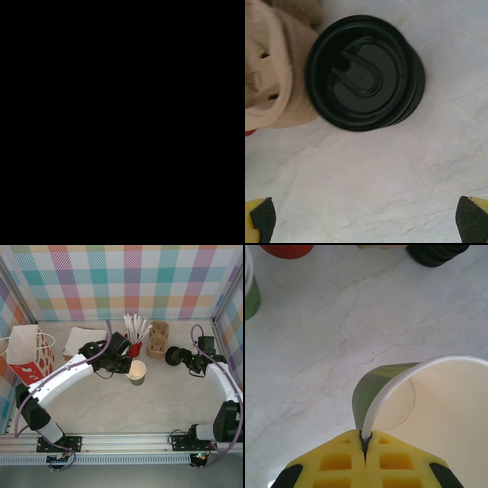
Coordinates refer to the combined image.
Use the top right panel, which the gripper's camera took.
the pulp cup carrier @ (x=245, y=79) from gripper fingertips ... 20.3 cm
